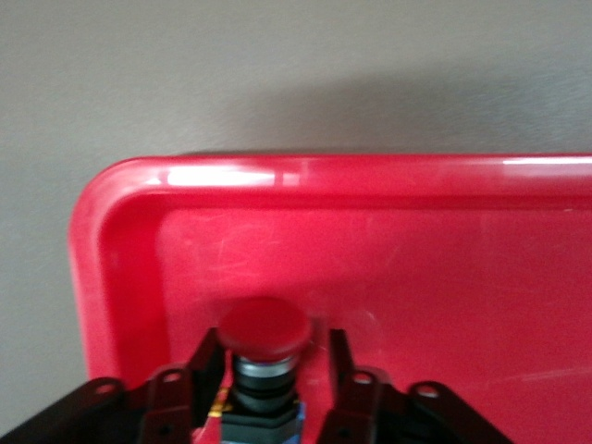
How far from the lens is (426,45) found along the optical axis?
0.141m

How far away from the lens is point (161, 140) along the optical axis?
156mm

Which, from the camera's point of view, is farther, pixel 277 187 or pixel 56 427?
pixel 277 187

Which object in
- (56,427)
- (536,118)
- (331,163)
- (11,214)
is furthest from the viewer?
(11,214)

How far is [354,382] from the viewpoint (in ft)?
0.371

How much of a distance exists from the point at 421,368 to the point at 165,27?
18.9 cm

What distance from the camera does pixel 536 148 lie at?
0.481 ft

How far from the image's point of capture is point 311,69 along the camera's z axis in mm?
146

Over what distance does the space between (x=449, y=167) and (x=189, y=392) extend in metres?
0.110

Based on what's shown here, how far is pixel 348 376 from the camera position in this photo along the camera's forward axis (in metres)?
0.118

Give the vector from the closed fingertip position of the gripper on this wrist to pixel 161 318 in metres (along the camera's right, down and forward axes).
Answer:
(-0.055, -0.018, 0.005)

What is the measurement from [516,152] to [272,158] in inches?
4.01

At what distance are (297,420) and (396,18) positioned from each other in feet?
0.549

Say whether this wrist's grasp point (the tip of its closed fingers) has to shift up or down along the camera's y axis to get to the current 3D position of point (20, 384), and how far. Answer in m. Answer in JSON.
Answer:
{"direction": "down", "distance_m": 0.022}

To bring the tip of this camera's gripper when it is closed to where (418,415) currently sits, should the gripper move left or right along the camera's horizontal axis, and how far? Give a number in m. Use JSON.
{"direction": "right", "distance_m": 0.044}

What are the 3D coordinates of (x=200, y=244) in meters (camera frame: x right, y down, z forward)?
(-0.045, 0.009, 0.164)

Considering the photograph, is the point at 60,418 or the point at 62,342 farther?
the point at 62,342

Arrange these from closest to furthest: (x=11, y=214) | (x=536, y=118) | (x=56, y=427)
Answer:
(x=56, y=427), (x=536, y=118), (x=11, y=214)

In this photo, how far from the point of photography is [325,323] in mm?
168

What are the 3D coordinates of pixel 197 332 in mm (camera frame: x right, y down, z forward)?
(-49, 52, 174)

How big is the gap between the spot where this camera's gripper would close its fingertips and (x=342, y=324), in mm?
35

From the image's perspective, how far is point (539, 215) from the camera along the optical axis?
15.0 centimetres

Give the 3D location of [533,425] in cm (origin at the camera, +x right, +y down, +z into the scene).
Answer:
(11.2, 9.6, 17.1)

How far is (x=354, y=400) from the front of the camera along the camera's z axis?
10.3 centimetres

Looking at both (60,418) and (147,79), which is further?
(147,79)

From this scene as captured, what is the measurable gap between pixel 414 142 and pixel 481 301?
77mm

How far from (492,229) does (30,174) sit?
0.209 m
